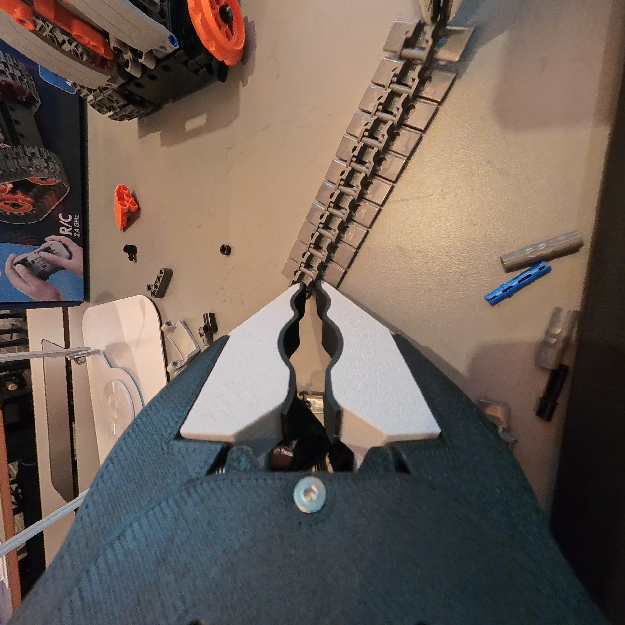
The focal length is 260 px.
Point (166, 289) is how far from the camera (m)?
About 0.236 meters

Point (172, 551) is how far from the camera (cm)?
About 4.2 centimeters

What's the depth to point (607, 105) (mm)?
About 94 millimeters

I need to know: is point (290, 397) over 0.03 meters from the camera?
Yes

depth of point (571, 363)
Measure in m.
About 0.103 meters

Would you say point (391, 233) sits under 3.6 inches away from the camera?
No

